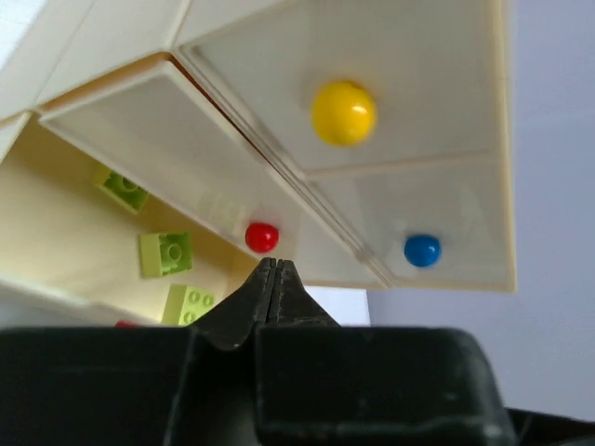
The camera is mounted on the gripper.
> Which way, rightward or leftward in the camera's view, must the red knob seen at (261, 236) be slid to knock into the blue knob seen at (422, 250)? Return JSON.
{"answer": "rightward"}
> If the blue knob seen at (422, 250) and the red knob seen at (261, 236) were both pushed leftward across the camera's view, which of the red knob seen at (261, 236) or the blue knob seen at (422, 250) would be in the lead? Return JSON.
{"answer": "the red knob"}
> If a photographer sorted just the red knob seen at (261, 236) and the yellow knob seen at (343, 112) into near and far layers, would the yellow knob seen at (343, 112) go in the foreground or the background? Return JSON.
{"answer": "the foreground"}
